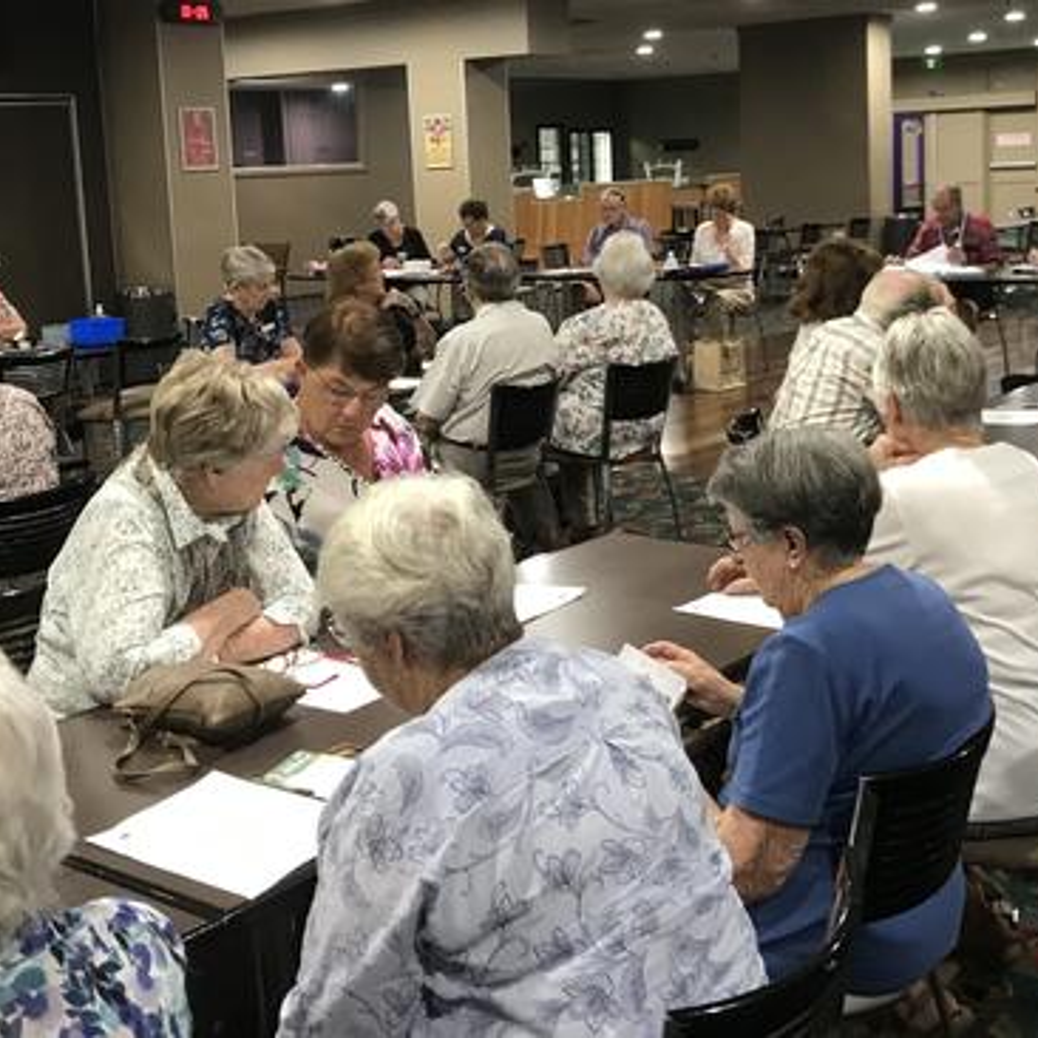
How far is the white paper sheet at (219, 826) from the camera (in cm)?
223.2
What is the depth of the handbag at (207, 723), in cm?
256.8
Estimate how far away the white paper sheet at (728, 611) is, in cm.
327.9
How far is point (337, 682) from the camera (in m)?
2.879
